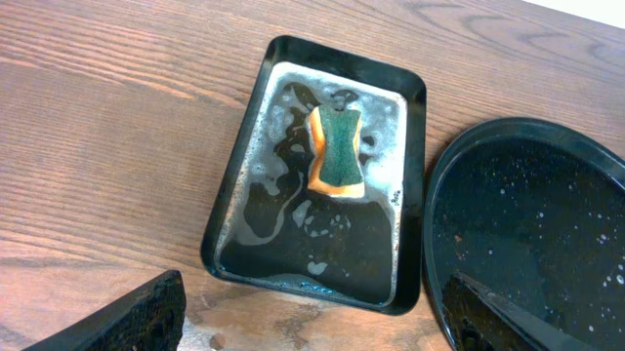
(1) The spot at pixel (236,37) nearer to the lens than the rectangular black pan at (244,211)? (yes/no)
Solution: No
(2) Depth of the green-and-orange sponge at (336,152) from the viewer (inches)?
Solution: 12.2 in
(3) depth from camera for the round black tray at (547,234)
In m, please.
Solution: 0.356 m
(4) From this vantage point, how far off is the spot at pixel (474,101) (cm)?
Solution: 42.4 cm
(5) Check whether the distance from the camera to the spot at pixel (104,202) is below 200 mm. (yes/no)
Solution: No
